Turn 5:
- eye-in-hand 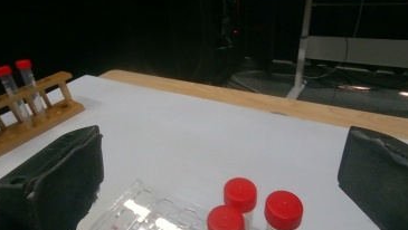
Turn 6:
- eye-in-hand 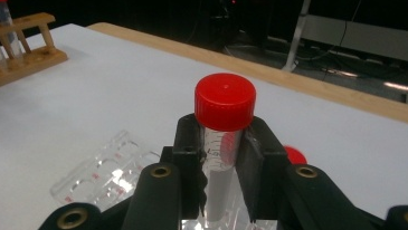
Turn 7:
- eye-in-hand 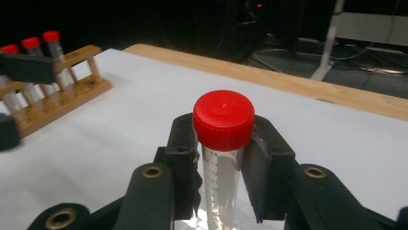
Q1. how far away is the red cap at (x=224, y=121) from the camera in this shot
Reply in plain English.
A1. The distance from the camera to the red cap at (x=224, y=121) is 6.6cm.

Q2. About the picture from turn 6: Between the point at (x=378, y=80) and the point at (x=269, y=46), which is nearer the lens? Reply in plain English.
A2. Looking at the point at (x=269, y=46) and the point at (x=378, y=80), what sits nearer the lens is the point at (x=378, y=80).

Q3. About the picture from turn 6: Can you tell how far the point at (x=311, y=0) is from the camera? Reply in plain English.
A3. The picture puts the point at (x=311, y=0) at a depth of 156.7cm.

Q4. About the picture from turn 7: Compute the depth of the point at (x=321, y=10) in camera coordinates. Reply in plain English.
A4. The point at (x=321, y=10) is at a depth of 190.9cm.

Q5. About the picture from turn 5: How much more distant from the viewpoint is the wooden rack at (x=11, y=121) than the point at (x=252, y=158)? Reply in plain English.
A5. The wooden rack at (x=11, y=121) is more remote from the camera than the point at (x=252, y=158) by 14.6cm.

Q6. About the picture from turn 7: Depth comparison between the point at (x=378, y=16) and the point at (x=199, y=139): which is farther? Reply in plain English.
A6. Comparing the point at (x=199, y=139) and the point at (x=378, y=16), the more distant object is the point at (x=378, y=16).

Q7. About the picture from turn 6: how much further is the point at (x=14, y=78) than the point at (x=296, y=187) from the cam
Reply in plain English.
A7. The depth of the point at (x=14, y=78) minus the depth of the point at (x=296, y=187) comes out to 34.5cm.

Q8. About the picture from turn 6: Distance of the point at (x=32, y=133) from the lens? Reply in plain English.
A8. The camera sees the point at (x=32, y=133) at a depth of 31.2cm.

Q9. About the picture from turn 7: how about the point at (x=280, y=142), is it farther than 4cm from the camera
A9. Yes.

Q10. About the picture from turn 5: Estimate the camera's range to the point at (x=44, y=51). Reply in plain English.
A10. Looking through the camera, the point at (x=44, y=51) is about 121.9cm away.

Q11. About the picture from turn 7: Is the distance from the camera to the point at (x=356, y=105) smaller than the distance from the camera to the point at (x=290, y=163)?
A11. No.

